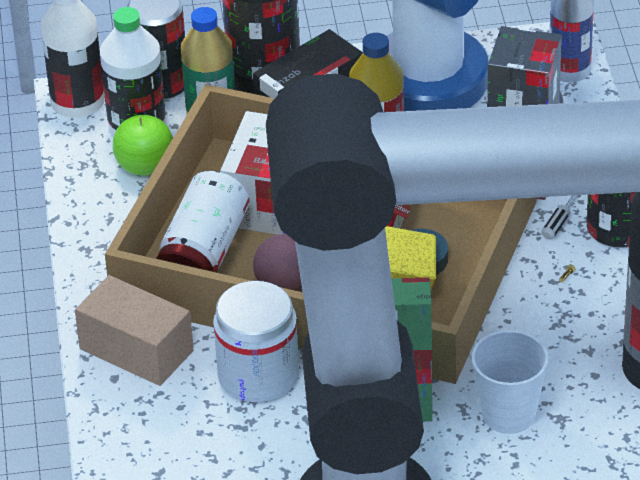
(1) So how far away from us is the screwdriver at (556,220) in this picture, in cm? Roughly is fine. Reply in plain English.
Solution: Approximately 323 cm.
(2) What's the depth to the cup at (509,379), in cm? Roughly is fine. Reply in plain English.
Solution: About 304 cm from the camera.
(3) What's the camera depth reading for the box at (134,330), in cm? Roughly is fine. Reply in plain English.
Solution: Its depth is about 306 cm.
